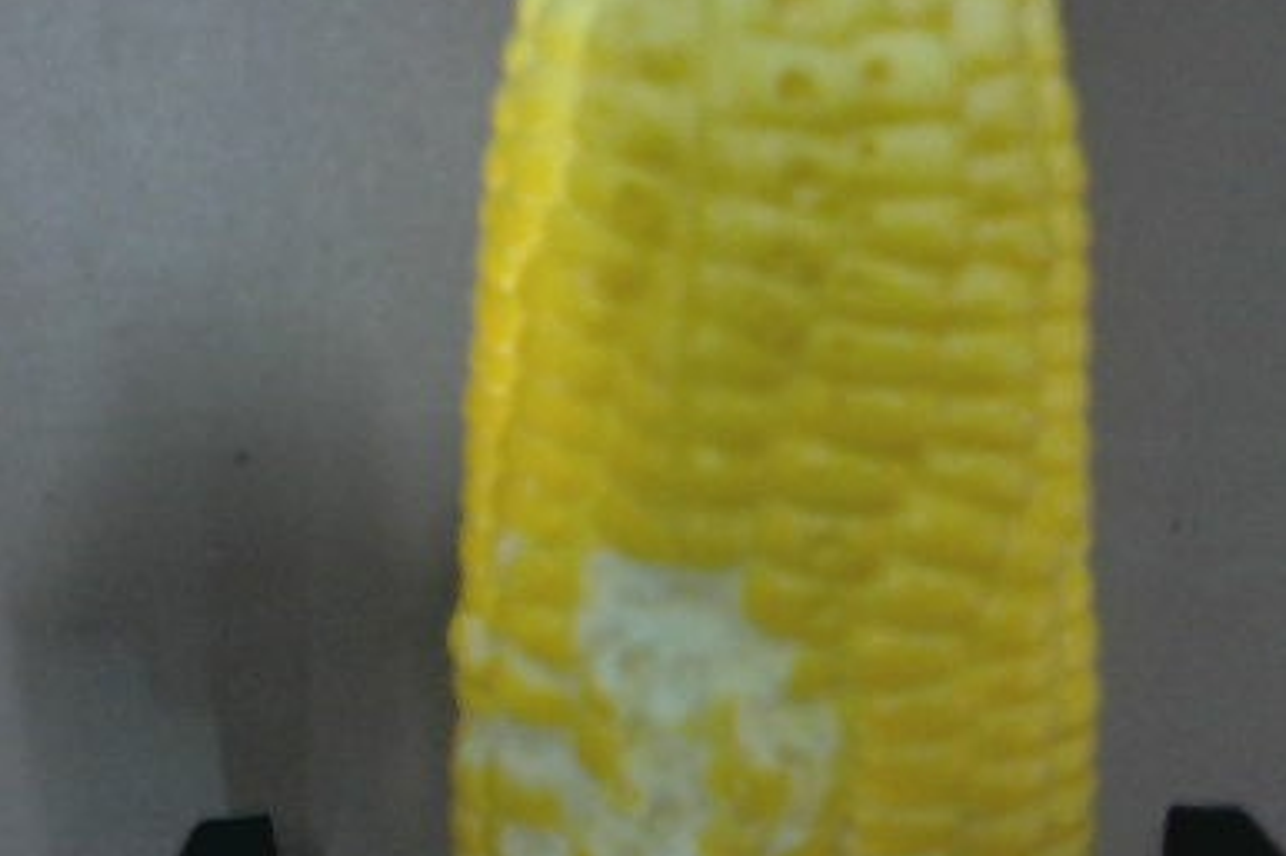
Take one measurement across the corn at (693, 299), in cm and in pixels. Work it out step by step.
True size ≈ 4.3 cm
Edges: (476, 296), (1086, 306)
Size in the image = √((1086 − 476)² + (306 − 296)²) = 610 px
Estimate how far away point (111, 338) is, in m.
0.135
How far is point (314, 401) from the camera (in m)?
0.138
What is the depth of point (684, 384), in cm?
9.5
